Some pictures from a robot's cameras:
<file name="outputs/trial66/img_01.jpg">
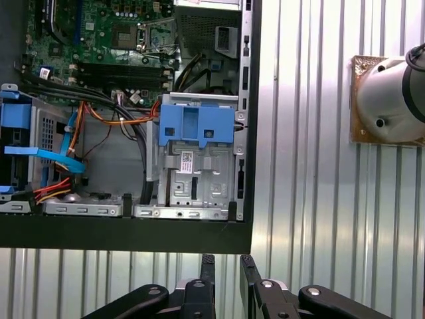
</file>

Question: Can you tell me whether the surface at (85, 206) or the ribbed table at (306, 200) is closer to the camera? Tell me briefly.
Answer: That's the surface at (85, 206).

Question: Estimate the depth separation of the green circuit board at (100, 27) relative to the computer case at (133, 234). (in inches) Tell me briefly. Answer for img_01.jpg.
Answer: Close to 6.0 inches.

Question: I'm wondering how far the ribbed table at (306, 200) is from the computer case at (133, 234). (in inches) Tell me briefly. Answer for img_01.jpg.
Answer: About 12.5 inches, straight-line.

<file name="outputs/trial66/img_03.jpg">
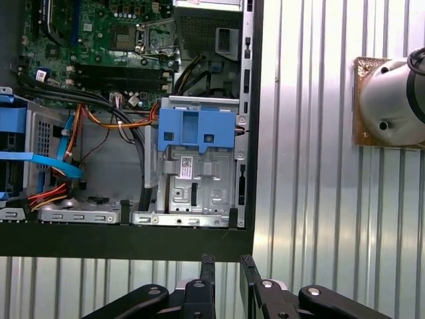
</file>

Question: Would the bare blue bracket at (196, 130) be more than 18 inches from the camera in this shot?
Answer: No

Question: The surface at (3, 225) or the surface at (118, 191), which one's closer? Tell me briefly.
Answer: The surface at (3, 225) sits closer.

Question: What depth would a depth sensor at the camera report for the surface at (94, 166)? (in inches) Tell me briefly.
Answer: It's 17.3 inches away.

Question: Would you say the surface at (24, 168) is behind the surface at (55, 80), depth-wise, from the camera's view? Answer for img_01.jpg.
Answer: No

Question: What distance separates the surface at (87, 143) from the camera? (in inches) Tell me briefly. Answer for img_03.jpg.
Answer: The camera is 17.2 inches from the surface at (87, 143).

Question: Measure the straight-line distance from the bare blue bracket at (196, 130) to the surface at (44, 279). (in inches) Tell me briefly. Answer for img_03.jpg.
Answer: ~15.0 inches

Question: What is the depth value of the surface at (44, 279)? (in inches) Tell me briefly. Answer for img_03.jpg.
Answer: Roughly 17.1 inches.

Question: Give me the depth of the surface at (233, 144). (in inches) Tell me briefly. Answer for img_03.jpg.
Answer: Somewhere near 11.2 inches.

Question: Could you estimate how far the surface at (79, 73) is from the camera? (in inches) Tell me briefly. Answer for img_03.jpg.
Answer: Approximately 16.3 inches.

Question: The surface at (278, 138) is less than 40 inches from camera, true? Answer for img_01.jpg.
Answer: Yes

